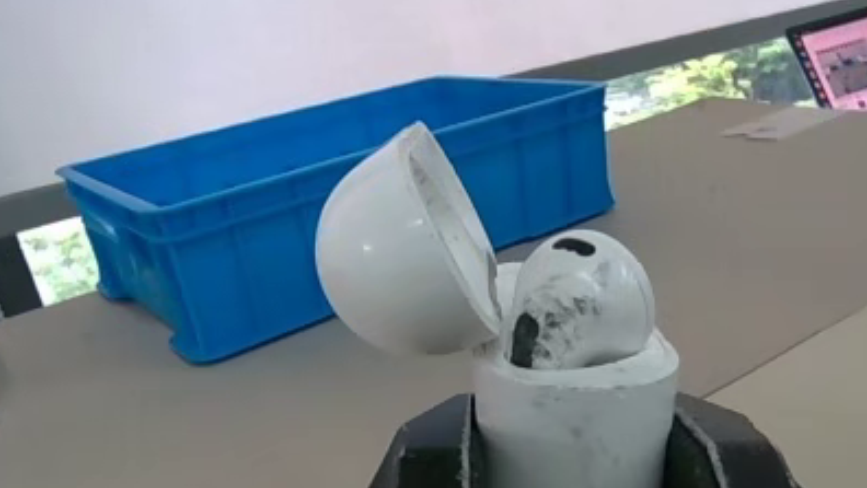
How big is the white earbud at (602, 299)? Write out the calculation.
Real size ≈ 1.3 cm
Endpoints: (513, 299), (653, 299)
Size in pixels = 653 - 513 = 140 px
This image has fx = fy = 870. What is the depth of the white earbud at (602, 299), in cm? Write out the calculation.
Distance from the camera = focal length · real size / size in pixels = 870 · 1.3 / 140 = 8.1 cm
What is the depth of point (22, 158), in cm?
64.9
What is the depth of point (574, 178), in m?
0.565
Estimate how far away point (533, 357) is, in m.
0.081
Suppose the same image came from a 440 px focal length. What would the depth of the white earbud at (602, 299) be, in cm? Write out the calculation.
Distance from the camera = focal length · real size / size in pixels = 440 · 1.3 / 140 = 4.1 cm
